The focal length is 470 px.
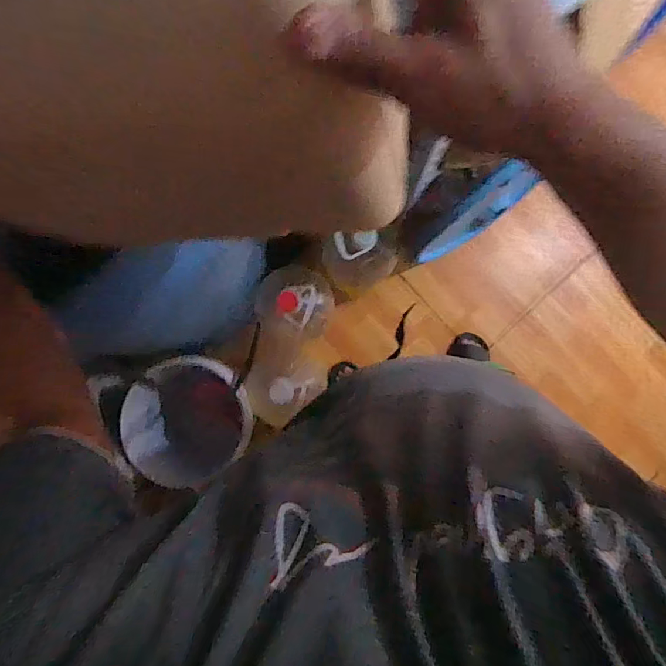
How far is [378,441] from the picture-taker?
36.0 cm

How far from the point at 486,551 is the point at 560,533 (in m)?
0.034

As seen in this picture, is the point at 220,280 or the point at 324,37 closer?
the point at 324,37

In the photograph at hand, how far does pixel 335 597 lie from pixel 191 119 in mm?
779

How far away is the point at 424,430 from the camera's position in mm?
352

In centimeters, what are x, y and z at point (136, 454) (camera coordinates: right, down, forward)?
(-51.5, 31.4, 123.2)

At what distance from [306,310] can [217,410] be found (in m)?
0.603

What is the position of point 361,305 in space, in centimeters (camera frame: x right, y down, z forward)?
(9.3, -9.5, 154.5)

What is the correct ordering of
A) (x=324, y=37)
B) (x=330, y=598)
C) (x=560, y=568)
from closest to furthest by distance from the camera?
(x=324, y=37) → (x=560, y=568) → (x=330, y=598)

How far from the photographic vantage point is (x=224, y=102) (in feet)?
2.545

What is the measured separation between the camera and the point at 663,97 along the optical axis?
1629 mm

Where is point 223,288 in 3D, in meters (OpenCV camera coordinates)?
(-0.269, -0.112, 1.135)

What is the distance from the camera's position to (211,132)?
802mm

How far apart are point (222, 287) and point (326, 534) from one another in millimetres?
934

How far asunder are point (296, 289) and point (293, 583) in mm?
859

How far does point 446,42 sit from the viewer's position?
171mm

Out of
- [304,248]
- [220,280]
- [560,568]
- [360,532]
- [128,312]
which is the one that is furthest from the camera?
[304,248]

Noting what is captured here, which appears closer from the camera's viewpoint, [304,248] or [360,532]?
[360,532]

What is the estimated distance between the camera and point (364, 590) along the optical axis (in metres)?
0.230

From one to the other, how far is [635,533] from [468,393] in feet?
0.610

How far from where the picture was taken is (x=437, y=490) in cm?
28.8

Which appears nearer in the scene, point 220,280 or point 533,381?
point 220,280

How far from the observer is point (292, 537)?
0.872 feet
